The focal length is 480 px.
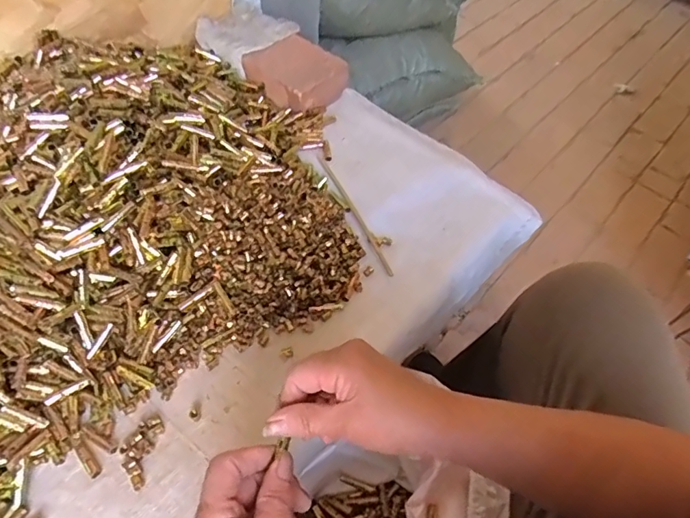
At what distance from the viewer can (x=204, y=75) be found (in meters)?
0.660

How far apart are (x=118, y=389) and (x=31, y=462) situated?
88 mm

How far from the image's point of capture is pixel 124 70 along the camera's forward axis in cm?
55.9

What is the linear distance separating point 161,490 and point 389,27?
101.3 centimetres

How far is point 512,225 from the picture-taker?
24.71 inches

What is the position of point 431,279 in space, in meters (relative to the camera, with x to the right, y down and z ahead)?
(0.101, 0.024, 0.559)

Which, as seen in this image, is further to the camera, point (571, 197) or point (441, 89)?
point (571, 197)

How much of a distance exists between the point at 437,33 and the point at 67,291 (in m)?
1.021

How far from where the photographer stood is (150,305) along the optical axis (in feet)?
1.636

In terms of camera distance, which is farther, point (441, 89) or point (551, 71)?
point (551, 71)

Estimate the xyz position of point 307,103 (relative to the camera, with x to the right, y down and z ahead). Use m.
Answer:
(-0.054, -0.224, 0.694)

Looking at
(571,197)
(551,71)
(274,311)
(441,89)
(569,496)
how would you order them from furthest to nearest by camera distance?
(551,71)
(571,197)
(441,89)
(274,311)
(569,496)

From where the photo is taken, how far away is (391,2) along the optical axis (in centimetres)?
104.6

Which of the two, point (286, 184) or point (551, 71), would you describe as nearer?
point (286, 184)

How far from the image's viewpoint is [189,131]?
0.546 meters

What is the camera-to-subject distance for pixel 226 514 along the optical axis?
30.0 cm

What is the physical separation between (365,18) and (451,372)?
2.561ft

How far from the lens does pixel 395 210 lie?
61.1 cm

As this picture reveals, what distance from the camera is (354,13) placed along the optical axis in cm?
101.0

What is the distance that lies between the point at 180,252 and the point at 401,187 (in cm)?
28.9

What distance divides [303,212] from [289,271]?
76mm

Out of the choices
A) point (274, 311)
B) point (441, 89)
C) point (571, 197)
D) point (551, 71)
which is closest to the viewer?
point (274, 311)

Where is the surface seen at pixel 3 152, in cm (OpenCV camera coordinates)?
(-36.1, -11.2, 50.7)
